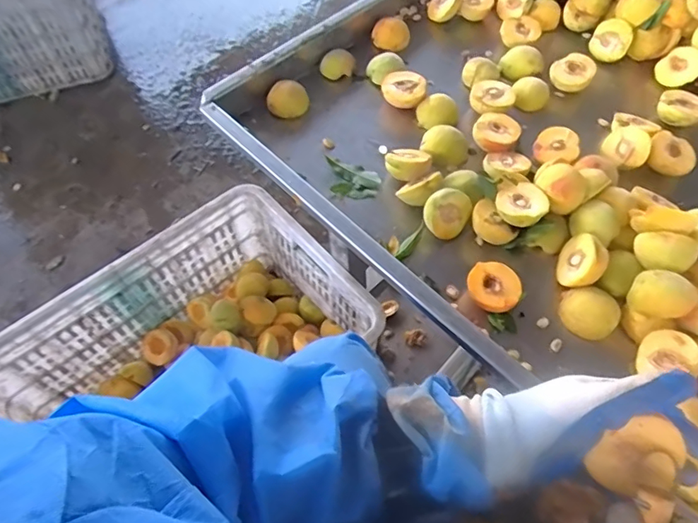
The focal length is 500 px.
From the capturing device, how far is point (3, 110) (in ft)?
3.548

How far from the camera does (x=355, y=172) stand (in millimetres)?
673

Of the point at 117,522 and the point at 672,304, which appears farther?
the point at 672,304

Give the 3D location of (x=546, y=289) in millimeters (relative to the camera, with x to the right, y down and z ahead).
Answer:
(234, 33, 597)

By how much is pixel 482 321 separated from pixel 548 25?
543 mm

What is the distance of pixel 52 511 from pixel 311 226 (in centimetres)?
89.3

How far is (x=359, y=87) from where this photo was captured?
2.509ft

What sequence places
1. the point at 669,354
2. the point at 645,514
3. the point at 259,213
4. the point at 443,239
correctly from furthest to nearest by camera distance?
the point at 259,213 → the point at 443,239 → the point at 669,354 → the point at 645,514

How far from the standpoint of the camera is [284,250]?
859 millimetres

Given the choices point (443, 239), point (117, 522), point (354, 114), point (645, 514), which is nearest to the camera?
point (117, 522)

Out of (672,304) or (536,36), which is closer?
(672,304)

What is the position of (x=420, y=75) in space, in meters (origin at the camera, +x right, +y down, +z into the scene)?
(0.101, -0.265, 0.720)

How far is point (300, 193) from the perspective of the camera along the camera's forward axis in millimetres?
599

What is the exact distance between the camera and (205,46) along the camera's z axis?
1354mm

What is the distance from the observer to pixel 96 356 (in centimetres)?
81.4

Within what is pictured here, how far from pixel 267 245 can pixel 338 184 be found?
0.301m

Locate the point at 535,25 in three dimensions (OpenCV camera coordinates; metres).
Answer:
(0.293, -0.370, 0.789)

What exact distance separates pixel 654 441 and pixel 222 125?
0.556 meters

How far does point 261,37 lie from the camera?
1416mm

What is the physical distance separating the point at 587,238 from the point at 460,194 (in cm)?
15.0

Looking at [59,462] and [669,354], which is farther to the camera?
[669,354]

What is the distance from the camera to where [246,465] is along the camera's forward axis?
1.045 feet

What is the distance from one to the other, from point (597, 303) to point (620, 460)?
0.245 metres
